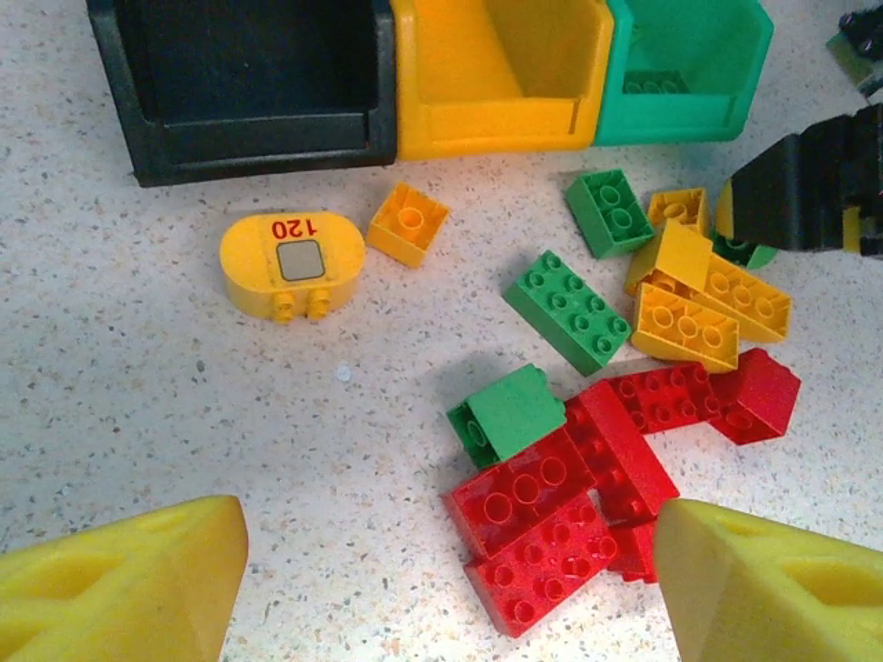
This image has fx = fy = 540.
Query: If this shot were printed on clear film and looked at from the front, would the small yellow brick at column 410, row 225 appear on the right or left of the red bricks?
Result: left
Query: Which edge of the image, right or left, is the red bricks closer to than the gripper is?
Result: right
